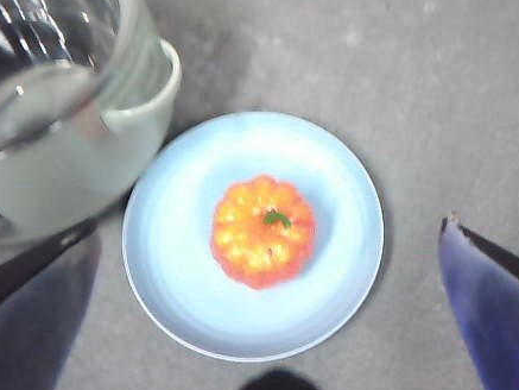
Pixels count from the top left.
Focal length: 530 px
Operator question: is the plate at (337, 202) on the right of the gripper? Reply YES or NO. YES.
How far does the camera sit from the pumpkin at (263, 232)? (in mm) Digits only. 372
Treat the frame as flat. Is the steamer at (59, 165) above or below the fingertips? Above.
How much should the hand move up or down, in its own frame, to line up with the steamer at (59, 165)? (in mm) down by 78
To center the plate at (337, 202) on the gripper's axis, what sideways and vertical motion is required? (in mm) right by 55 and down by 141
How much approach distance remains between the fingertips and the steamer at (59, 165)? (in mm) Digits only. 205
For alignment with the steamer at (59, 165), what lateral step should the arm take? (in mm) left by 138
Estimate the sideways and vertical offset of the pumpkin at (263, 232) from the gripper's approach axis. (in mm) left by 5 and down by 129
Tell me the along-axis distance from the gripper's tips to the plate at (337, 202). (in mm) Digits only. 270
